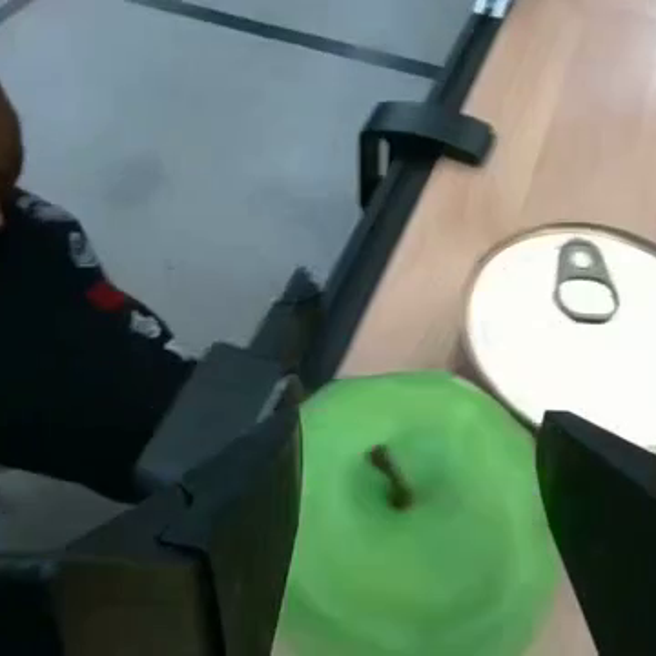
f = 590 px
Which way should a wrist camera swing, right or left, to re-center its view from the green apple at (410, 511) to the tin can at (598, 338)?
right
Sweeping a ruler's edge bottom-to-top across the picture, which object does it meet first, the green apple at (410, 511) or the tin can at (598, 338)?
the green apple
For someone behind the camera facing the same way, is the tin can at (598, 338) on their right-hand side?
yes
